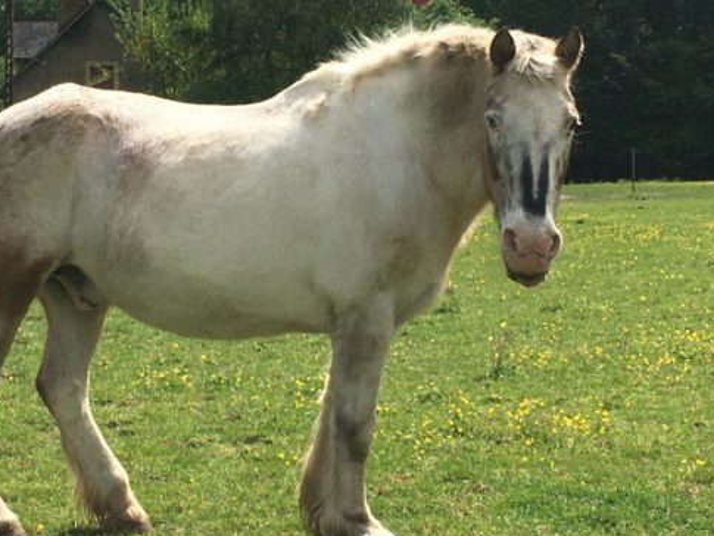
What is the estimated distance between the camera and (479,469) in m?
7.46

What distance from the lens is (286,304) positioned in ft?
19.6

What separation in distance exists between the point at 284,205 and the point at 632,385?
16.2 ft

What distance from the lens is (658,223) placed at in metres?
25.7

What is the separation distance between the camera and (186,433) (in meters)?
8.53

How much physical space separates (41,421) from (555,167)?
200 inches

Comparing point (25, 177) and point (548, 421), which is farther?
point (548, 421)

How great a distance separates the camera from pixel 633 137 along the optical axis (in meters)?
62.5

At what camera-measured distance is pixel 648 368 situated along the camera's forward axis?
10.5 meters

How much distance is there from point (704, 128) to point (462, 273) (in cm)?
4714

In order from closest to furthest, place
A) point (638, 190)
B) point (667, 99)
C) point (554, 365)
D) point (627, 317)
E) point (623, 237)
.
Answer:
point (554, 365) → point (627, 317) → point (623, 237) → point (638, 190) → point (667, 99)

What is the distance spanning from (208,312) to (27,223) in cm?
108

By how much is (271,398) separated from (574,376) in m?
2.70

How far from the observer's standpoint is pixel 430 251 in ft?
19.5

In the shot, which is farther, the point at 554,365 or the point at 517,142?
the point at 554,365

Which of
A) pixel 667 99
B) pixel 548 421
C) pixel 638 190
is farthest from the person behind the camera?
pixel 667 99

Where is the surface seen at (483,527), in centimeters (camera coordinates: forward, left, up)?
(635, -68, -139)

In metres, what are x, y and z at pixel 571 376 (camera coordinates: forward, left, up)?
(10.36, -1.87, -0.94)

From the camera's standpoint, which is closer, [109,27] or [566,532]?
[566,532]

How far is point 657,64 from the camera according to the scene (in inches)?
2516

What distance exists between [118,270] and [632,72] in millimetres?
60469

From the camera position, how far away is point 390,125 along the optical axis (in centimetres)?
601

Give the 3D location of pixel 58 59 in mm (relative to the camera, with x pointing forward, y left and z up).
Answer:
(64273, 16531, 11522)
